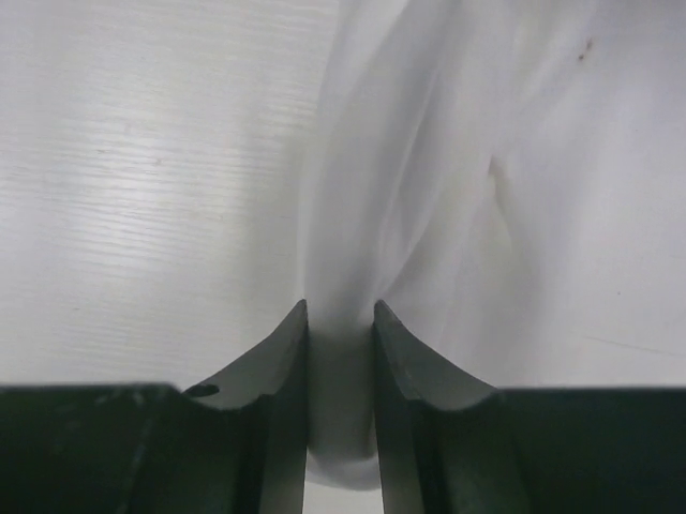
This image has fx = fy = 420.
Under 12 inches from the camera, the point at (x=598, y=35)? (yes/no) Answer: Yes.
farther from camera: the point at (x=318, y=345) or the point at (x=666, y=257)? Answer: point at (x=666, y=257)
Which of these is closer to the viewer: the point at (x=575, y=336) or the point at (x=608, y=97)? Answer: point at (x=608, y=97)
I'd like the distance from the camera to the point at (x=541, y=60). Measure in inches. Answer: 6.9
